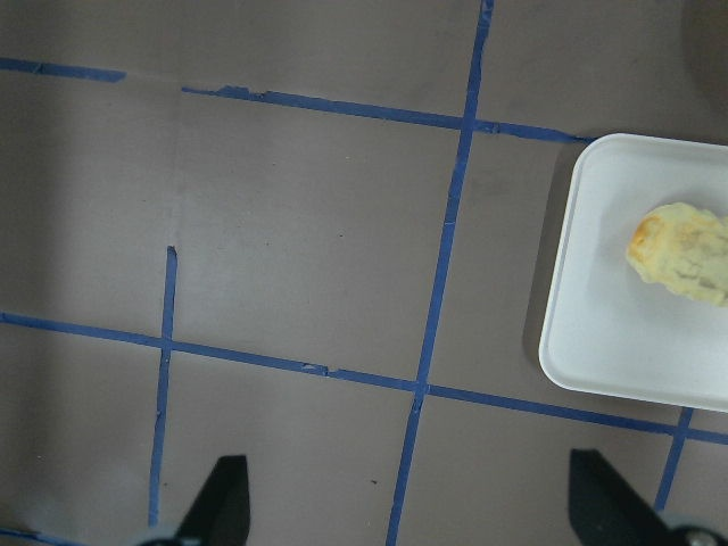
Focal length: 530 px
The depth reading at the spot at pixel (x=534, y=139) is 44.1 centimetres.
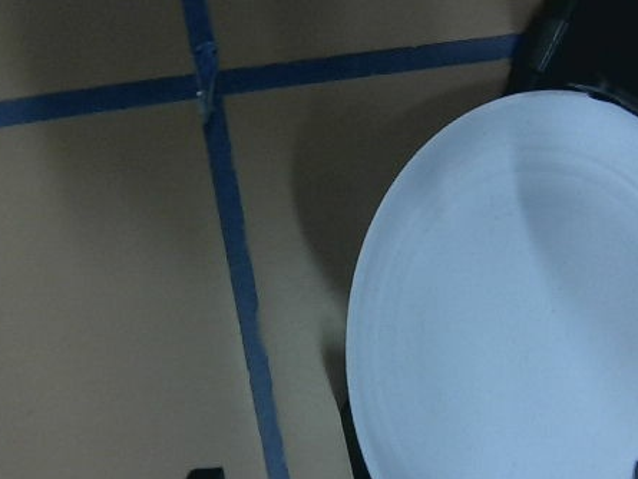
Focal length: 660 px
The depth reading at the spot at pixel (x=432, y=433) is 25.9 centimetres.
